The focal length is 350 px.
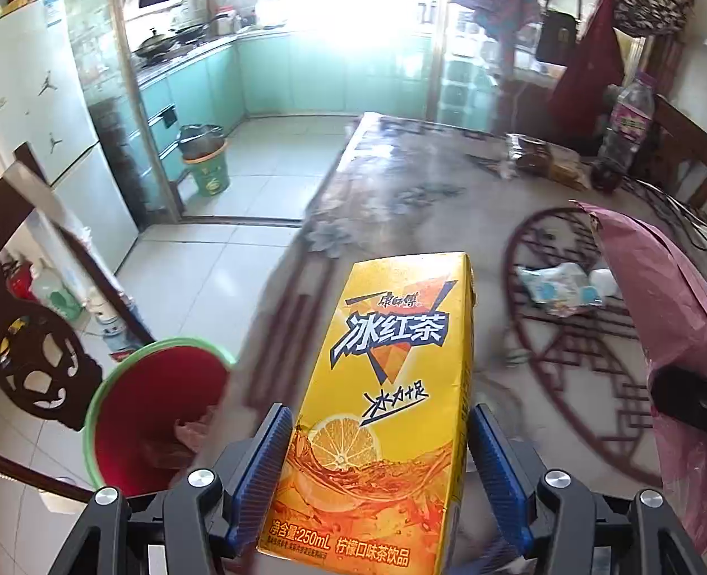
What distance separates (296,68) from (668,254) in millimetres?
2754

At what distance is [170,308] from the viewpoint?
1.30 m

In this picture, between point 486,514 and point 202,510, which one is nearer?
point 202,510

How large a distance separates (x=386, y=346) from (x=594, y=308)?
1.090 ft

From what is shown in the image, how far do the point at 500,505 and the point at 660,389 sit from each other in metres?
0.09

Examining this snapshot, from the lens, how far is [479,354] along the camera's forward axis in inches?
11.49

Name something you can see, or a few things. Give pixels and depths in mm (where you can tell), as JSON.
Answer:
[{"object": "plastic bottle", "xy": [627, 122], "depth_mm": 381}, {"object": "yellow iced-tea carton", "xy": [386, 397], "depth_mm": 106}, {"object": "white fridge", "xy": [38, 116]}, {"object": "food bag", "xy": [543, 159], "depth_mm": 487}, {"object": "dark wooden chair", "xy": [16, 307]}, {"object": "glass-topped table", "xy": [414, 184]}]

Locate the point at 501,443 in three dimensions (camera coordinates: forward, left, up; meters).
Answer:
(0.085, -0.042, -0.044)

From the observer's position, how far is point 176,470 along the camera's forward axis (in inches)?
16.86

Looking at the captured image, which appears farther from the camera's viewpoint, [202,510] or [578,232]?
[578,232]

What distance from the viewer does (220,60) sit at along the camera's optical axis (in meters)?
1.96

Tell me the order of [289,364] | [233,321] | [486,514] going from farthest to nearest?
[233,321] > [289,364] > [486,514]

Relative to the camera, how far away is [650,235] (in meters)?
0.09

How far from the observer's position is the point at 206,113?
2.02 metres

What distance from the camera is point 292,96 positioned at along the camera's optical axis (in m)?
2.41

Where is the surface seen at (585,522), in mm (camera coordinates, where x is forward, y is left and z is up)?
(48, -49, -49)

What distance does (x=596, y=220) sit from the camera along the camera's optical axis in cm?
10.1

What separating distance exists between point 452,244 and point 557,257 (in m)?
0.14
